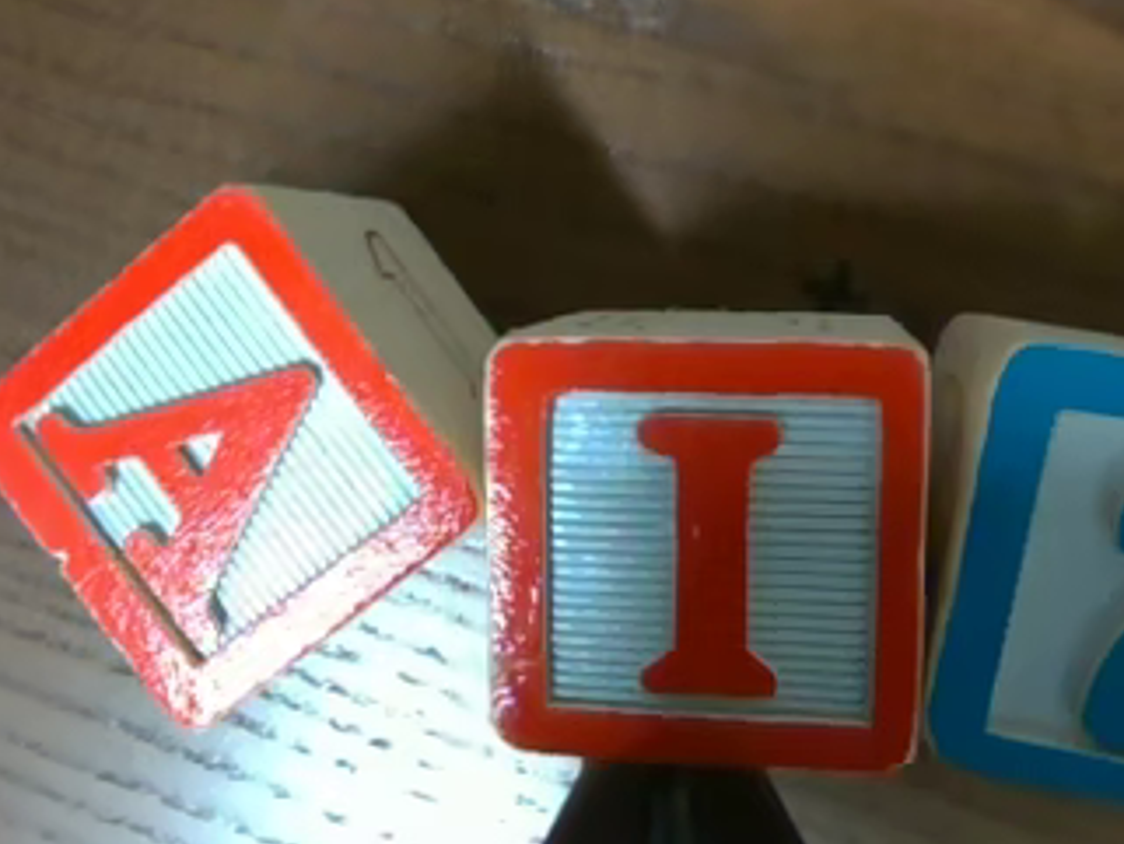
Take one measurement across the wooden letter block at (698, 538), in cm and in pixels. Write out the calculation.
Physical span ≈ 2.8 cm
Edge pixels: (491, 534), (918, 544)
Span in the image = √((918 - 491)² + (544 - 534)²) = 427 px
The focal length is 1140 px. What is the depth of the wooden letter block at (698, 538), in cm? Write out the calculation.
Depth = focal length · physical span / span in the image = 1140 · 2.8 / 427 = 7.5 cm
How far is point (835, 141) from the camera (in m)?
0.102
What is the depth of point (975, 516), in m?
0.074
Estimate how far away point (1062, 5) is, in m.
0.099
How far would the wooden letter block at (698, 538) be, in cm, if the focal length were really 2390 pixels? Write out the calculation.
Depth = focal length · physical span / span in the image = 2390 · 2.8 / 427 = 15.7 cm
